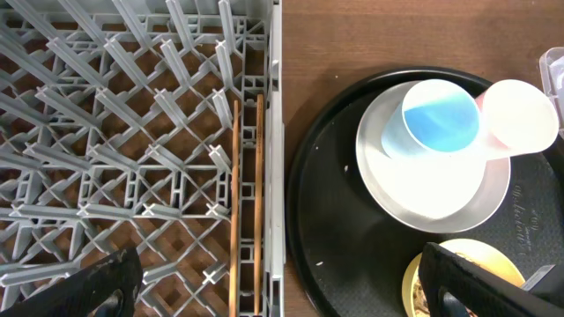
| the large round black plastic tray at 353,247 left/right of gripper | right |
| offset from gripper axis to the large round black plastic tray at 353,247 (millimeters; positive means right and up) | 81, -161 |
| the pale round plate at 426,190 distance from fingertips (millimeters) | 303 |
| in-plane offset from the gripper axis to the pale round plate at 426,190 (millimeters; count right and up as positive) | 173, -113 |
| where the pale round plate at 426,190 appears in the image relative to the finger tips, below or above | above |
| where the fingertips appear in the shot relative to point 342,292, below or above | above |
